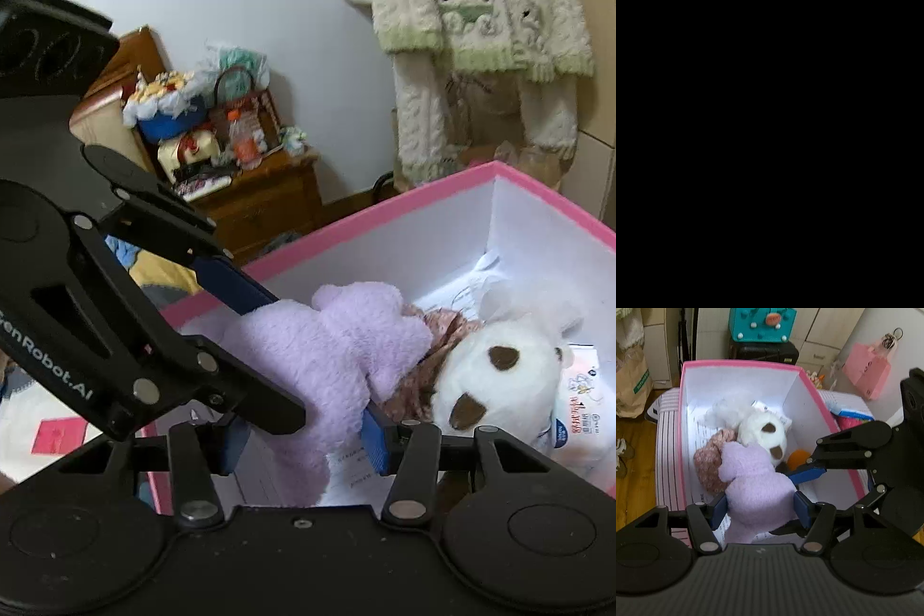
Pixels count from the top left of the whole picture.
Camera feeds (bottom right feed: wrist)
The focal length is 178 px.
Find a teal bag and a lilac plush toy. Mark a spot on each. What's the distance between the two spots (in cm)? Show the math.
Teal bag: at (761, 323), depth: about 65.3 cm
Lilac plush toy: at (755, 487), depth: about 14.5 cm
Gap across the image: about 62.8 cm
Depth gap = 65.3 - 14.5 = 50.8 cm
Distance = sqrt(gap across the image^2 + depth gap^2) = sqrt(62.8^2 + 50.8^2) = 80.8 cm
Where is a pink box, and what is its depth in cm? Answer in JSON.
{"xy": [739, 366], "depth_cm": 25.8}
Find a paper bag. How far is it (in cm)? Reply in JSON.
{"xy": [624, 384], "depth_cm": 63.7}
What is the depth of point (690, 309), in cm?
71.2
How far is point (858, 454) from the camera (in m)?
0.15
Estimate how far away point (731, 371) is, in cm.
26.2
